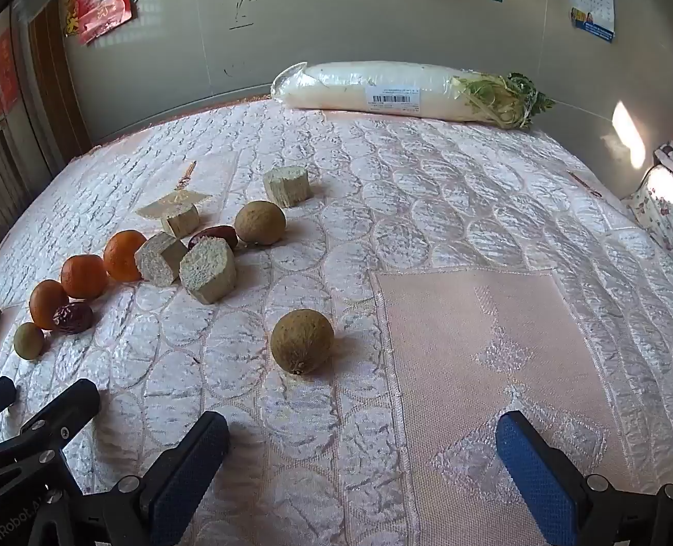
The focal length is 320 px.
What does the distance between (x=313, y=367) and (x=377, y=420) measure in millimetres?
31

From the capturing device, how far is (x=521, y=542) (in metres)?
0.064

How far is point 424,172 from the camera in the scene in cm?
24.0

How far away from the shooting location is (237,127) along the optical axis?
0.365 meters

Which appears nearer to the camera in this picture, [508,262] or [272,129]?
[508,262]

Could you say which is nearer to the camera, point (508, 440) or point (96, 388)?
point (508, 440)

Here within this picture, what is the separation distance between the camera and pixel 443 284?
0.152 m

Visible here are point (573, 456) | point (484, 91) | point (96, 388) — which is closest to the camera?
point (573, 456)

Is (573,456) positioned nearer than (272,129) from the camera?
Yes

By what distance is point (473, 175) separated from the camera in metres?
0.235

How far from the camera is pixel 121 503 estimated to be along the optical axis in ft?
0.160

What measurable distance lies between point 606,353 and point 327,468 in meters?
0.143

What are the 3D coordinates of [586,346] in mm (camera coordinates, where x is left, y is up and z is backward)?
(-122, -31, -116)

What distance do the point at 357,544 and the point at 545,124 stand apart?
99.9cm

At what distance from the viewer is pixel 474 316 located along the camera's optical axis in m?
0.136

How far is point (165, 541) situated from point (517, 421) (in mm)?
114

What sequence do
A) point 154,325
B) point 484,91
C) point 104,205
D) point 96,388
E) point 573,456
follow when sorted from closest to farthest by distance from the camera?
point 573,456 < point 96,388 < point 154,325 < point 104,205 < point 484,91

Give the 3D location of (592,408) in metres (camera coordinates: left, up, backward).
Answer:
(-0.111, -0.054, -0.094)

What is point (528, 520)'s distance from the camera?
7.0 cm

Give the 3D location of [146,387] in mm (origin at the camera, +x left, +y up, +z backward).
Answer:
(89, -49, -120)

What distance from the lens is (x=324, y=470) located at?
3.68 inches

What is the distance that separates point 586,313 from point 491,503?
11.4 centimetres
